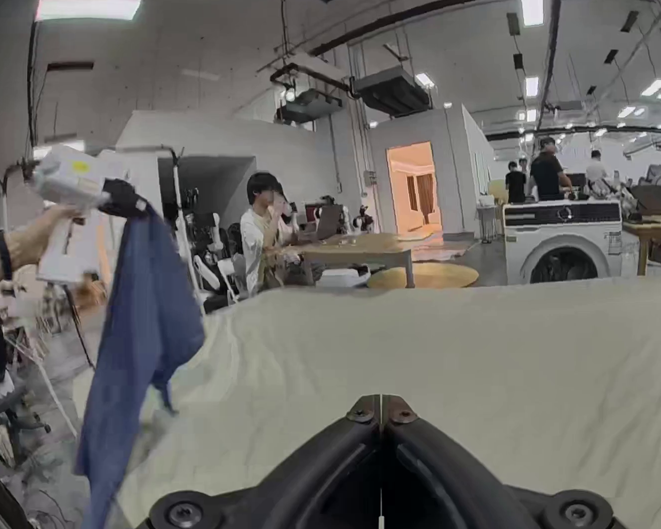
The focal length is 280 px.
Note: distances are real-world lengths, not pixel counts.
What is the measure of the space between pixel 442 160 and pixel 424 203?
1.16 metres

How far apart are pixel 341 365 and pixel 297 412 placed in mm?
169

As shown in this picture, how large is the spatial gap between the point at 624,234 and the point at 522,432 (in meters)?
1.22

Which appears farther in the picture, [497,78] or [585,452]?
[497,78]

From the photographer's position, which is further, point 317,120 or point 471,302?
point 317,120

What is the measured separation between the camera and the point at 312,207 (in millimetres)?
5522

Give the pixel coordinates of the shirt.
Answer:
[143, 332]

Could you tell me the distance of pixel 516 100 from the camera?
5.85m

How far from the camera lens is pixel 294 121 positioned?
6000mm

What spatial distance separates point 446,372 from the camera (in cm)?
48.3

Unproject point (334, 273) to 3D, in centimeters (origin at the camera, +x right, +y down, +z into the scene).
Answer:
(4.8, 10.2, 314.8)

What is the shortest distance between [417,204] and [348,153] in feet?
6.56

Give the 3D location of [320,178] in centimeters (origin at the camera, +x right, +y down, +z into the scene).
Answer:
(-26.8, -191.0, 616.9)

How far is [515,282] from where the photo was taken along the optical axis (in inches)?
45.01

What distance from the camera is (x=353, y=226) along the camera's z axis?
3.91m

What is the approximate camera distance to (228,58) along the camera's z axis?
5341 mm

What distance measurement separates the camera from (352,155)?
20.053 feet

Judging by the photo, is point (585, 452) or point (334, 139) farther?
point (334, 139)
